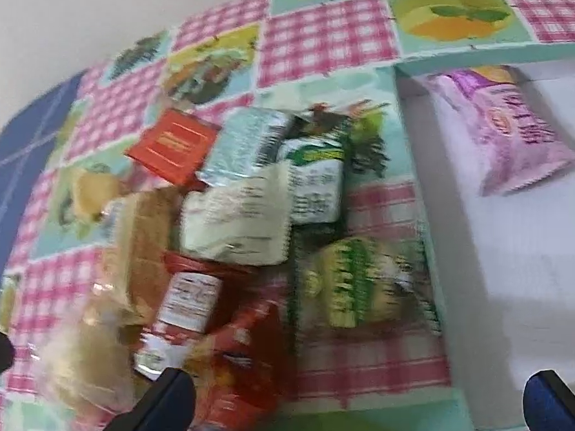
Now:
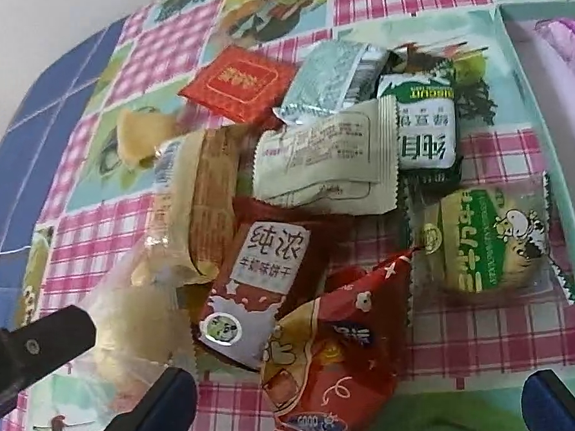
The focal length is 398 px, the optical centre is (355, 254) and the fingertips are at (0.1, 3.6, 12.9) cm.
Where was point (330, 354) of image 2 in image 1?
[224, 379]
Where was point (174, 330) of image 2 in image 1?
[117, 361]
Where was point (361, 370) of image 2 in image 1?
[247, 391]
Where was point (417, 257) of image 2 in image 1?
[304, 299]
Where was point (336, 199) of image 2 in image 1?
[239, 252]
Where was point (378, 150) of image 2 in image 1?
[274, 209]
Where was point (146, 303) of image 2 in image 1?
[96, 340]
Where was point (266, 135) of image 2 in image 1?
[190, 195]
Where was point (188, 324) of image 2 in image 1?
[127, 357]
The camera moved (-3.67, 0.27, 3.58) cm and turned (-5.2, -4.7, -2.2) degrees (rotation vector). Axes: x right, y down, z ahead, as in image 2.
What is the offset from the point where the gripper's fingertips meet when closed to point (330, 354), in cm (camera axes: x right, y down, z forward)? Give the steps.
In image 1: (224, 379)
Lens distortion: too large to triangulate
Depth: about 13.1 cm
Right of the camera = (x - centre x) * depth / focal length = (330 - 355) * 13.1 / 398 = -0.8 cm
Down from the camera = (y - centre y) * depth / focal length = (354 - 254) * 13.1 / 398 = 3.3 cm
From the fingertips = (right, down, depth) - fingertips = (-0.8, 3.3, 13.1) - (0.1, 3.6, 12.9) = (-0.9, -0.3, 0.2) cm
Between the fingers? yes
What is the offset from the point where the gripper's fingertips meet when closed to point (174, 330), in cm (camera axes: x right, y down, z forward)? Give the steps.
In image 1: (117, 361)
Lens distortion: too large to triangulate
Depth: about 16.9 cm
Right of the camera: about -8.4 cm
Down from the camera: about 3.5 cm
From the fingertips = (right, down, depth) - fingertips = (-8.4, 3.5, 16.9) - (0.1, 3.6, 12.9) = (-8.5, -0.1, 4.0) cm
Between the fingers? no
